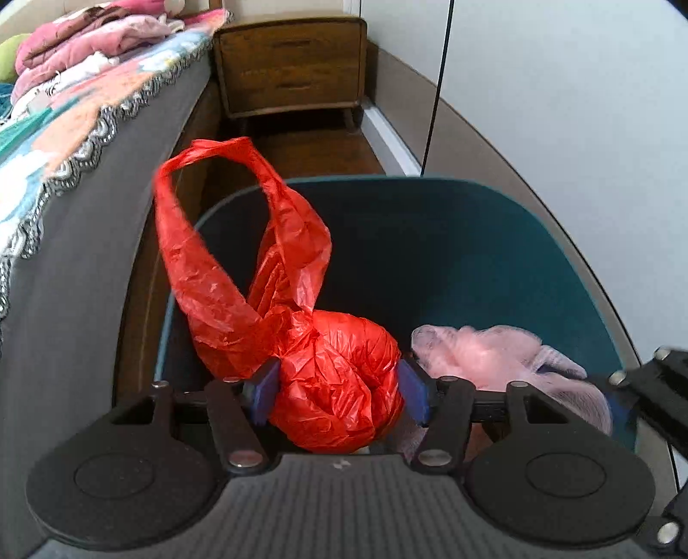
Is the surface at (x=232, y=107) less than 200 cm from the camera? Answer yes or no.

yes

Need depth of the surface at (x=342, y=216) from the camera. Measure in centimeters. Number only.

21.9

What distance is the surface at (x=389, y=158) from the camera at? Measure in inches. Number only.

35.5

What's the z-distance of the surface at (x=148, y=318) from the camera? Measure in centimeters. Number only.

34.2

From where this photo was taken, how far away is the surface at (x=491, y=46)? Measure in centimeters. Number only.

36.2

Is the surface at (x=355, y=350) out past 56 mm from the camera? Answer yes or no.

yes

